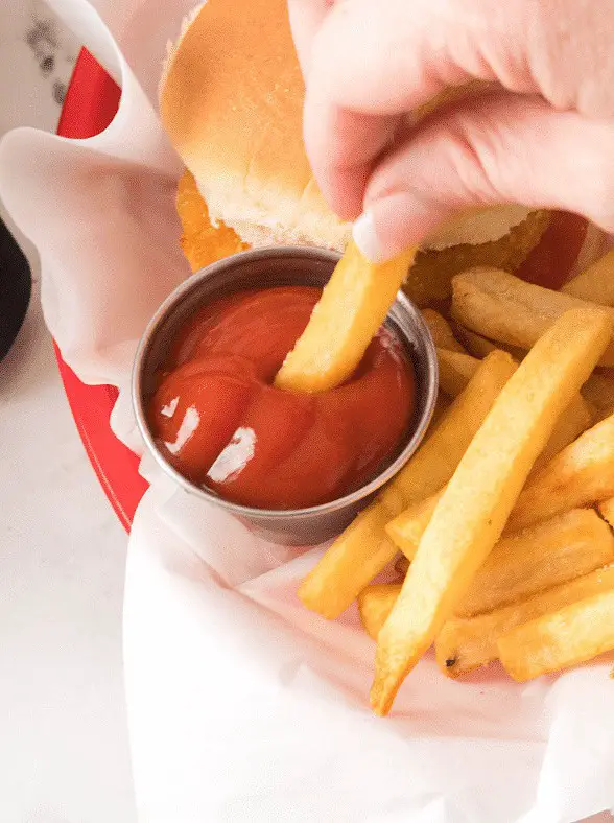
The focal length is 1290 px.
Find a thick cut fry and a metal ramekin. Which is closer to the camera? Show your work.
Thick cut fry: at (485, 491), depth ≈ 23.5 cm
Metal ramekin: at (264, 278), depth ≈ 29.6 cm
Compare the depths: 23.5 < 29.6
Answer: thick cut fry
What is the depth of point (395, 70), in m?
0.19
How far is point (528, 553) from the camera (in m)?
0.25
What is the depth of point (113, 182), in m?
0.32
